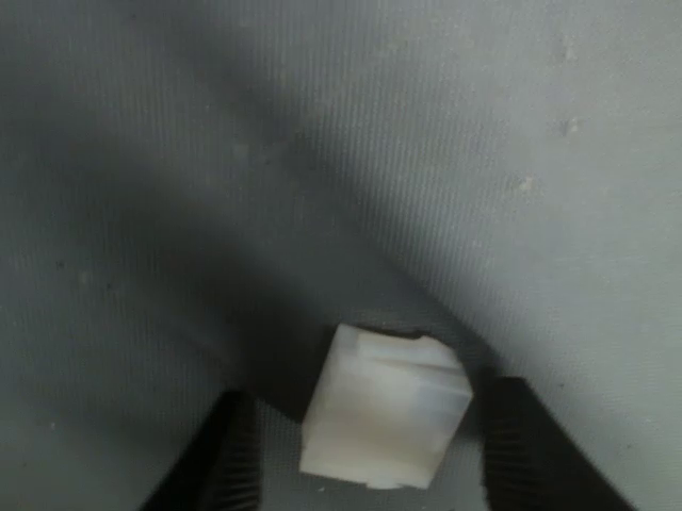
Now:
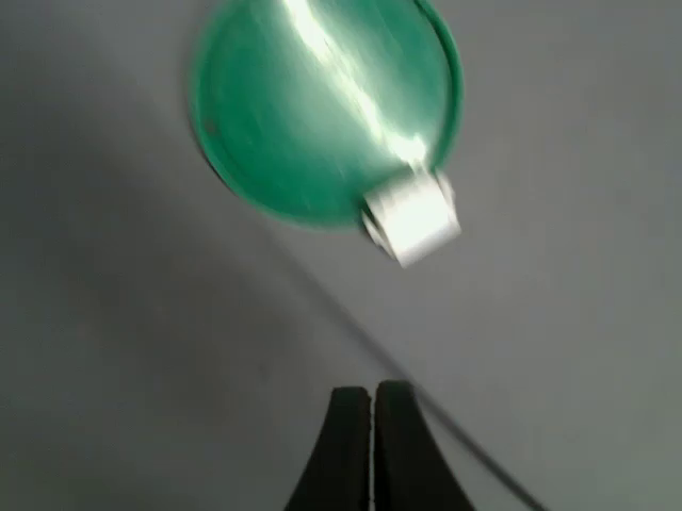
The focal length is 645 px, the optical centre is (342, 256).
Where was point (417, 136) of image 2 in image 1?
out of view
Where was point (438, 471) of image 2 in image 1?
on the gripper
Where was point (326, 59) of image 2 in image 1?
out of view
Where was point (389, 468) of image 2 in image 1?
on the gripper
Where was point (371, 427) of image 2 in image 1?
on the gripper
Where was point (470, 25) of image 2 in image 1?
out of view
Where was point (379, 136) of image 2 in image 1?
out of view
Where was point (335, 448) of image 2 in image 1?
on the gripper
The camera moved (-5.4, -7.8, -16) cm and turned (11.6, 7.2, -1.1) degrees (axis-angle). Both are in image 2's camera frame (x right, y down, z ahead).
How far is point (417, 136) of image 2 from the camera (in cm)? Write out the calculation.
Same point in image 1: out of view, so can't triangulate
Depth by eye ≈ 21.9 cm
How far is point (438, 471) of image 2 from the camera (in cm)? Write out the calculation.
Same point in image 1: it moves with the camera, so can't triangulate
Depth by eye ≈ 8.7 cm
